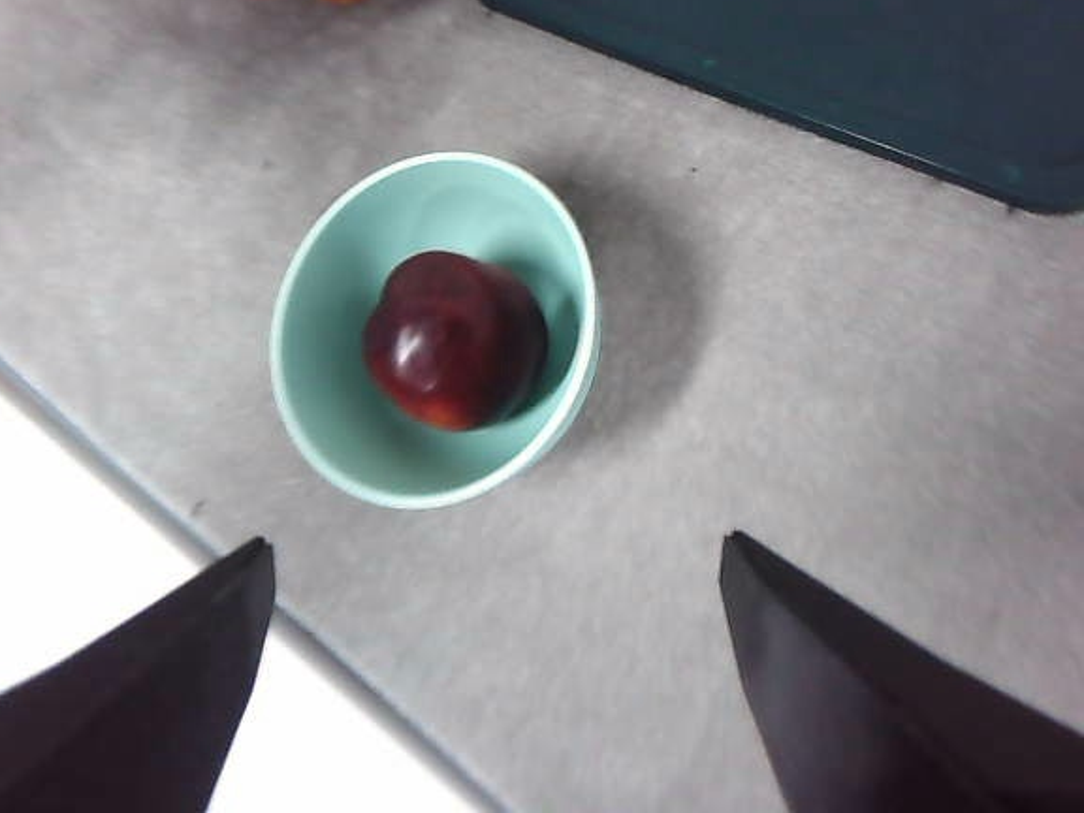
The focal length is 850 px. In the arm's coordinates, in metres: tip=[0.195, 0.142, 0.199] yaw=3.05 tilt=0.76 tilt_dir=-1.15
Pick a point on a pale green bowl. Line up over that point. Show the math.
Pale green bowl: at (475, 206)
Going straight down, the gripper lands at: (727, 585)
Error right in the picture: about -0.077 m
Error up in the picture: about 0.136 m
Picture right, in the arm's axes = (cos(yaw), sin(yaw)) = (cos(3.05), sin(3.05)) = (-0.996, 0.091)
Picture up, in the arm's axes = (-sin(yaw), cos(yaw)) = (-0.091, -0.996)
Move = error right * picture right + error up * picture up = -0.077 * (-0.996, 0.091) + 0.136 * (-0.091, -0.996) = (0.064, -0.142) m
Goal = tip + move = (0.195, 0.142) + (0.064, -0.142) = (0.259, 0.000) m
Length of the move = sqrt(0.064^2 + (-0.142)^2) = 0.156 m
Lined up to begin with (within 0.02 m)? 0.156 >= 0.02, so no
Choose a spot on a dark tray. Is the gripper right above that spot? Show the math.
Dark tray: at (915, 36)
Going straight down, the gripper lands at: (727, 585)
Error right in the picture: about 0.076 m
Error up in the picture: about 0.179 m
Picture right, in the arm's axes = (cos(yaw), sin(yaw)) = (cos(3.05), sin(3.05)) = (-0.996, 0.091)
Picture up, in the arm's axes = (-sin(yaw), cos(yaw)) = (-0.091, -0.996)
Move = error right * picture right + error up * picture up = 0.076 * (-0.996, 0.091) + 0.179 * (-0.091, -0.996) = (-0.092, -0.171) m
Goal = tip + move = (0.195, 0.142) + (-0.092, -0.171) = (0.103, -0.029) m
Length of the move = sqrt((-0.092)^2 + (-0.171)^2) = 0.194 m
Lined up (within 0.02 m)? 0.194 >= 0.02, so no
